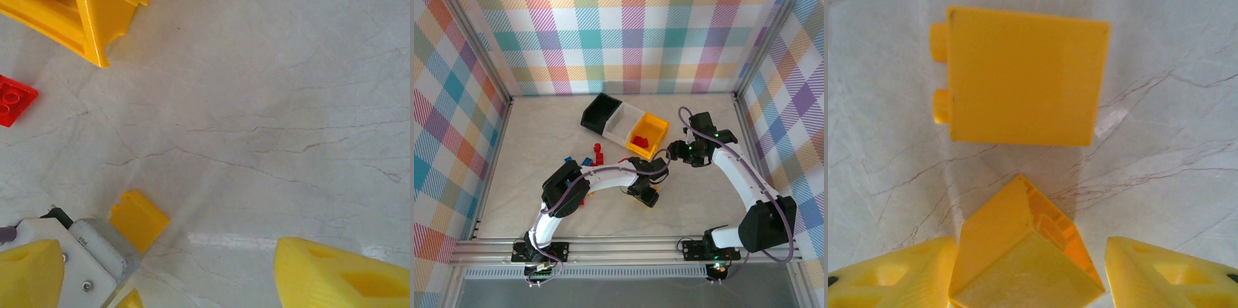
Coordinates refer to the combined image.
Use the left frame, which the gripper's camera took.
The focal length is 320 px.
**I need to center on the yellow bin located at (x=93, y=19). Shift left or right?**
left

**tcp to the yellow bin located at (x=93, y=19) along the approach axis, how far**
5.0 inches

